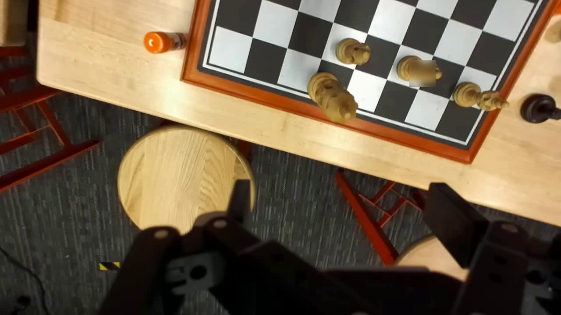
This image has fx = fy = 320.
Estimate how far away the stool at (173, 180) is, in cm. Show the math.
Physical size ≈ 32.6 cm
Endpoints: (118, 193), (248, 163)
Apparent size = √((248 - 118)² + (193 - 163)²) = 133 px
Distance from the camera = focal length × physical size / apparent size = 320 × 32.6 / 133 = 78.4 cm
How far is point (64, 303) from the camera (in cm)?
171.9
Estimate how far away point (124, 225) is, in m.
1.536
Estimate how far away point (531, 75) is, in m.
0.374
